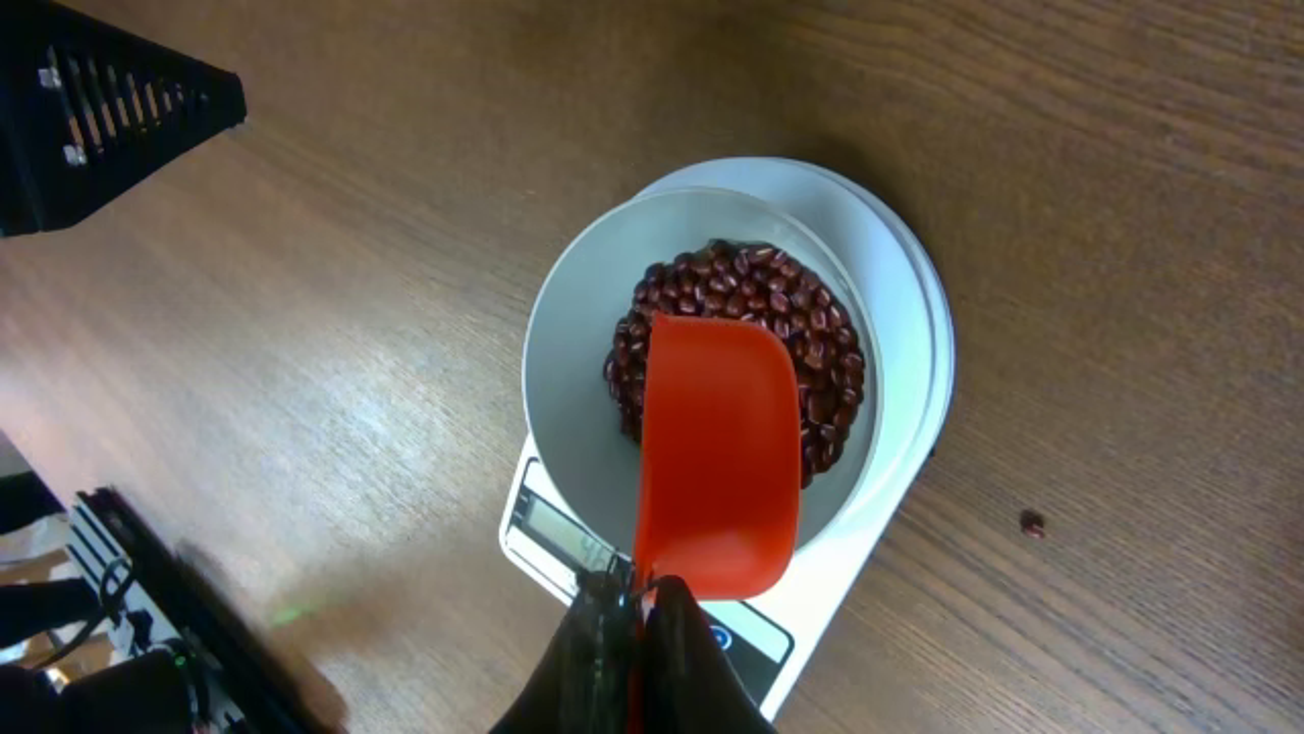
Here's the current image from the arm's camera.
Measured along its longest side, the orange scoop is about 4.7 cm.
For the orange scoop, the width is 2.6 cm.
Along the camera's viewing axis, the white bowl is 22.1 cm out.
The z-distance from the camera to the orange scoop is 10.8 cm.
Seen from the camera, the scale lies at a depth of 26.1 cm.
